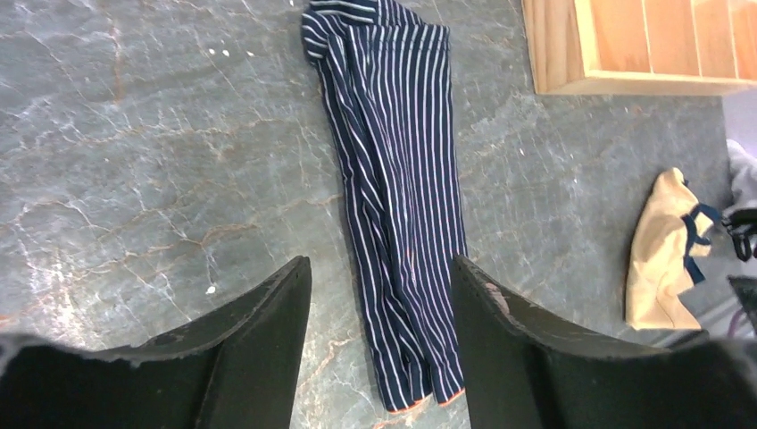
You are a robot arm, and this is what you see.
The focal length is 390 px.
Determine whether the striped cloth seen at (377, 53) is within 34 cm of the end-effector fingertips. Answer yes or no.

Yes.

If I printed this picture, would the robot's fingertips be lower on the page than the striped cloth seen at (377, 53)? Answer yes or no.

Yes.

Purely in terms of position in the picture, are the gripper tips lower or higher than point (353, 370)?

Higher.

